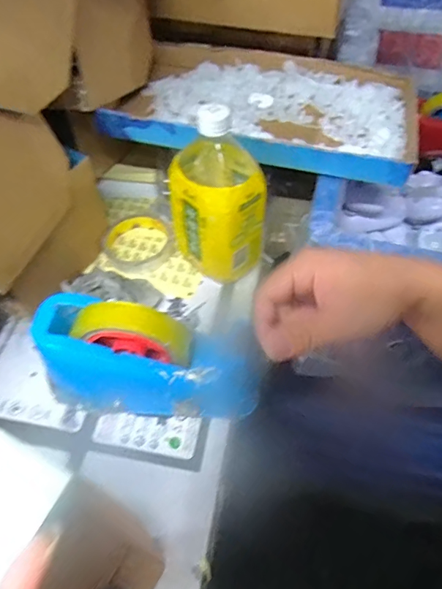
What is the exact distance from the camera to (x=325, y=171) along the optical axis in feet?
1.60

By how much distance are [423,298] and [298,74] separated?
0.41m

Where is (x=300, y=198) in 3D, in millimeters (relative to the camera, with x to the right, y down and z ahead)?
(116, -141, 638)

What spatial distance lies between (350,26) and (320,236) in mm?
492

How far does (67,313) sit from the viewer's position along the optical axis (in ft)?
1.27

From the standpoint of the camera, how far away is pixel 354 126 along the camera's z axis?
53.3 centimetres

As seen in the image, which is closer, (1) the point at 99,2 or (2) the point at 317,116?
(1) the point at 99,2

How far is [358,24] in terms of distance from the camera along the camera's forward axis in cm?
72.2

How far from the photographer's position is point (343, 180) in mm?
493

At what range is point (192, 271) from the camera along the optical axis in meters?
0.54

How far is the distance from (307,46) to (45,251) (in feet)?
1.51

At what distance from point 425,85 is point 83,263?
3.039 feet

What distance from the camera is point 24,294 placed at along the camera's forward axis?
467mm

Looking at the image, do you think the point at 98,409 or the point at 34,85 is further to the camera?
the point at 98,409

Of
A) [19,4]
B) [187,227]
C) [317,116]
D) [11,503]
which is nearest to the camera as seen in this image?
[11,503]

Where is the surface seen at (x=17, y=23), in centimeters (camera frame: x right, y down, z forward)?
(-16.5, -22.0, 35.2)

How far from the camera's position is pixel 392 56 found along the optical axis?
3.273 ft

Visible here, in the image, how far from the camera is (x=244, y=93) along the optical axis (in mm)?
565

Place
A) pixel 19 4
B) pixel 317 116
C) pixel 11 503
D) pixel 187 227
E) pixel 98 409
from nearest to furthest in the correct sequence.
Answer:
pixel 11 503 → pixel 19 4 → pixel 98 409 → pixel 187 227 → pixel 317 116

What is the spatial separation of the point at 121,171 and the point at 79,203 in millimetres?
185

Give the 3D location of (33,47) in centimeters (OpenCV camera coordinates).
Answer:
(-15.8, -20.9, 36.8)

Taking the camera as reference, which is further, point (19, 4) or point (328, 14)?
point (328, 14)

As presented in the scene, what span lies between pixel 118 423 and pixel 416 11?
1.03 meters
